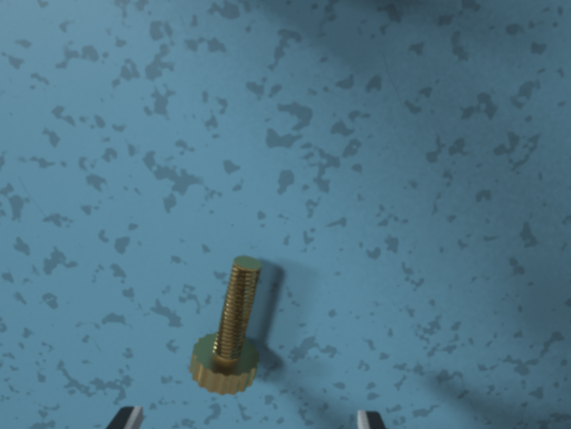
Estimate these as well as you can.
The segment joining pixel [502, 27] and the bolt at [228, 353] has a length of 16.3 cm.
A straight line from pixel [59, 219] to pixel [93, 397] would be 9.2 cm long.
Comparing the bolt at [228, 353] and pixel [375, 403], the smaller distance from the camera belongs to the bolt at [228, 353].
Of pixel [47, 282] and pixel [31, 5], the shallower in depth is pixel [31, 5].
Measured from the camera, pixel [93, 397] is 21.5 cm away.
